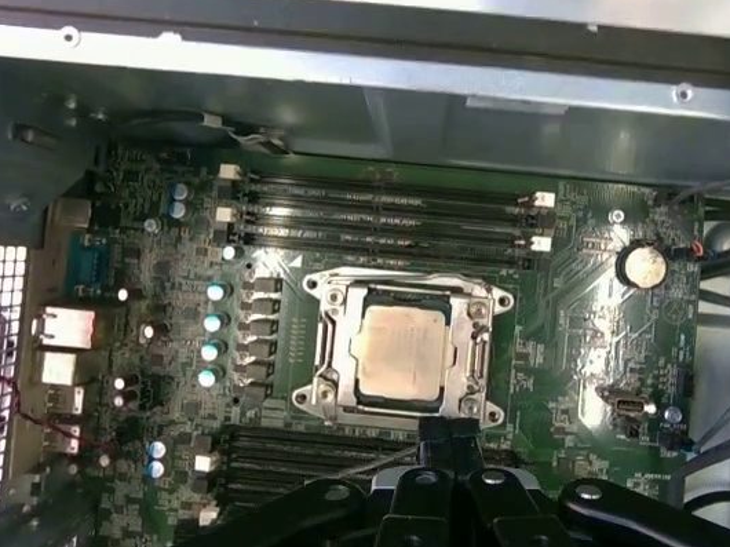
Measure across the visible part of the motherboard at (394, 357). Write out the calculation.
Actual size ≈ 28.8 cm
Endpoints: (90, 350), (692, 364)
Size in pixels = √((692 − 90)² + (364 − 350)²) = 602 px
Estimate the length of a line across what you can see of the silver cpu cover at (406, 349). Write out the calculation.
Actual size ≈ 8.2 cm
Endpoints: (317, 342), (487, 357)
Size in pixels = √((487 − 317)² + (357 − 342)²) = 171 px
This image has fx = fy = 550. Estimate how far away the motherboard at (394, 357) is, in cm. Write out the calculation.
Depth = focal length × actual size ÷ size in pixels = 550 × 28.8 ÷ 602 = 26.3 cm
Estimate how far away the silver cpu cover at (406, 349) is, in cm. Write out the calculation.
Depth = focal length × actual size ÷ size in pixels = 550 × 8.2 ÷ 171 = 26.4 cm
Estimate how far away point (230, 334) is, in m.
0.267
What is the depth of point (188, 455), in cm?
26.4
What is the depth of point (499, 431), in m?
0.265
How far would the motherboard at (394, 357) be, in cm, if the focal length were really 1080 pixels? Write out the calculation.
Depth = focal length × actual size ÷ size in pixels = 1080 × 28.8 ÷ 602 = 51.7 cm
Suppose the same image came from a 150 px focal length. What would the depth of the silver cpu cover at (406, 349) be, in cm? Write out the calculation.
Depth = focal length × actual size ÷ size in pixels = 150 × 8.2 ÷ 171 = 7.2 cm
